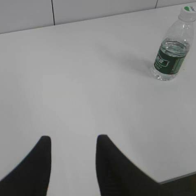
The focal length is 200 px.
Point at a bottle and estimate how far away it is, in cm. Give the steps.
Position in the image: (172, 48)
Edge pixels: (165, 37), (189, 49)
Span in the image = √((189 - 165)² + (49 - 37)²) = 27 px
True span ≈ 5.7 cm
Distance from the camera = focal length × true span / span in the image = 200 × 5.7 / 27 = 42.2 cm
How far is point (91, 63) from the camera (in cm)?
56.0
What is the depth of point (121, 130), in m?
0.41
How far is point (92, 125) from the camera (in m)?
0.42
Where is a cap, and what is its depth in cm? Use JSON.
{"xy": [188, 10], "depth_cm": 39.9}
